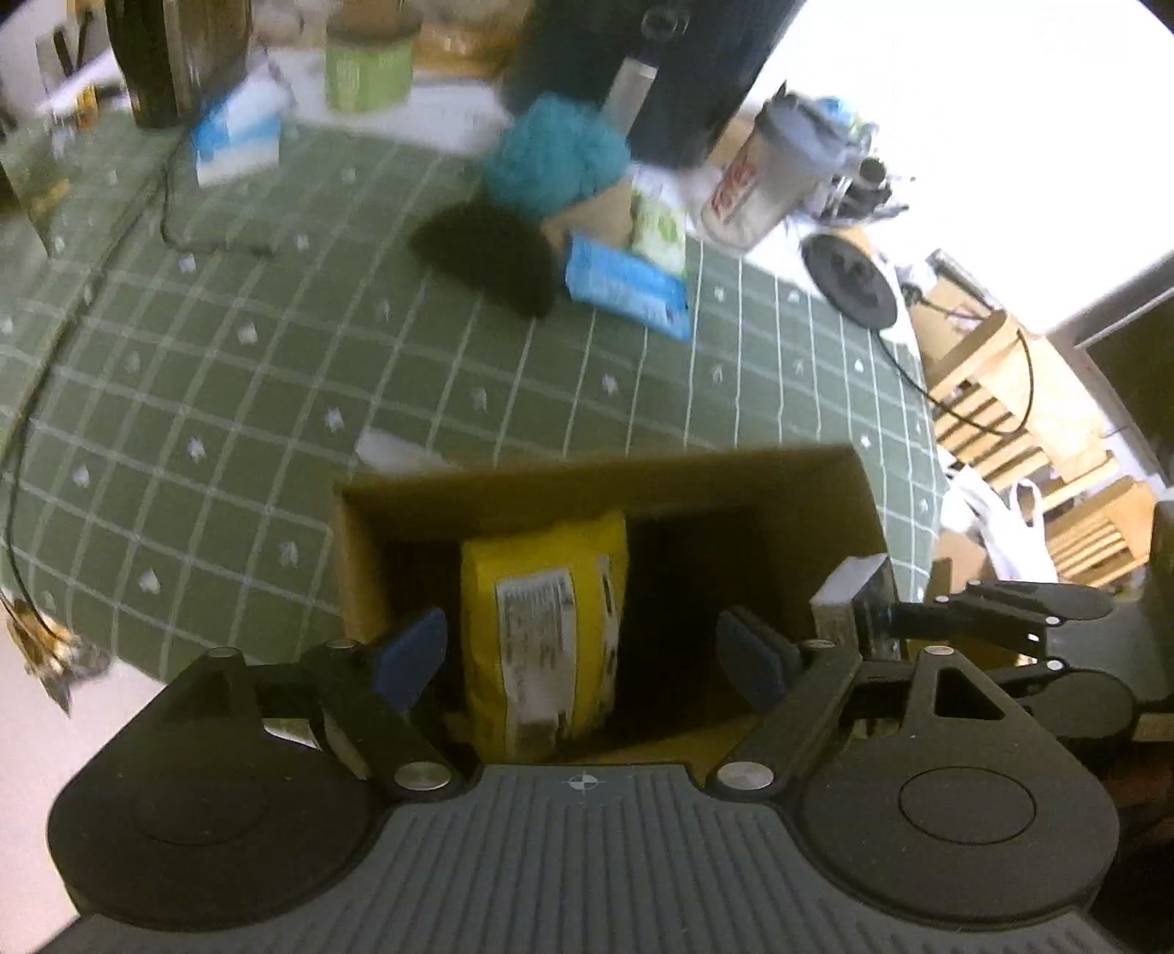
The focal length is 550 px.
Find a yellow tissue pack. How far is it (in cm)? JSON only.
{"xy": [546, 630], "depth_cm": 23.5}
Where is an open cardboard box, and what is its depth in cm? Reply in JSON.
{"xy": [602, 472], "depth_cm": 22.1}
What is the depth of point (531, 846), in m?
0.047
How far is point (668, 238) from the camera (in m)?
0.466
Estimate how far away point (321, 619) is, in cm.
30.3
